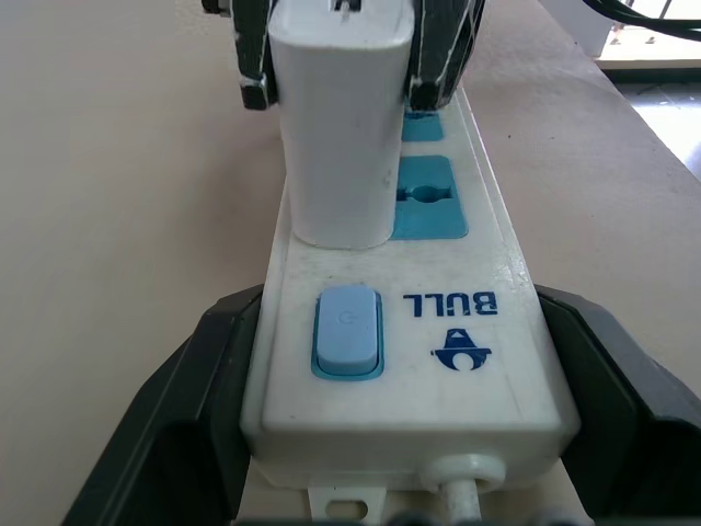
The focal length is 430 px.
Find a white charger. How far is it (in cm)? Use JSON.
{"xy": [341, 132], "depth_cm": 7.3}
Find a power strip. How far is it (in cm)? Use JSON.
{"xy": [438, 330], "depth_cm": 8.4}
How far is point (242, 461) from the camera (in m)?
0.075
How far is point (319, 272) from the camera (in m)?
0.095
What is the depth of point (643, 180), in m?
0.167
